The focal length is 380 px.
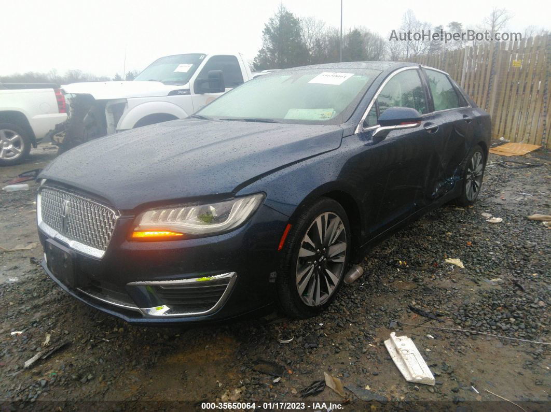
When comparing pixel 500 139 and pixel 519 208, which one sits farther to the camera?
pixel 500 139

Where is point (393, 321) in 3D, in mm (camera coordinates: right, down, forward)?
(762, 746, 2479)

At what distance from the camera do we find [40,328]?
2.40 meters

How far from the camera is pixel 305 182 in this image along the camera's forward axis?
2146 millimetres

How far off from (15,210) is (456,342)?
5125 mm

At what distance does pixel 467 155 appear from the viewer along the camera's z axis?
4.07m

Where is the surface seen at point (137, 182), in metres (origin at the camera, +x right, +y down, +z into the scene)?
(-0.70, -0.12, 1.92)

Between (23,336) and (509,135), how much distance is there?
10.4m

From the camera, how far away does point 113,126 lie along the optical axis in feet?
19.6

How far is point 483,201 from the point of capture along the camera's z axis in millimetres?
4891

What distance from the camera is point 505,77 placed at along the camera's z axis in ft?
30.2

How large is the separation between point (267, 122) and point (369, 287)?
1.46 metres

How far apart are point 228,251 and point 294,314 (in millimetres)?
699

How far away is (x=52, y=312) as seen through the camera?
8.38 feet

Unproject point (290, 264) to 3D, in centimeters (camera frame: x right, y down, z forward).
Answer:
(9, 33, 213)

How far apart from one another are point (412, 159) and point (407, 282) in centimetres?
98

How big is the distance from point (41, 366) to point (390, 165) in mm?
2545

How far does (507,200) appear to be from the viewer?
194 inches

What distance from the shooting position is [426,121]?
3393 millimetres

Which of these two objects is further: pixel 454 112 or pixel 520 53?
pixel 520 53

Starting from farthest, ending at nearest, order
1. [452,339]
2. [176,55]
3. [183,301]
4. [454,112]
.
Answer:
[176,55] → [454,112] → [452,339] → [183,301]

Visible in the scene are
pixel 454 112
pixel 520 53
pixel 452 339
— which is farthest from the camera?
pixel 520 53

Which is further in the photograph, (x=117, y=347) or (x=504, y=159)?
(x=504, y=159)
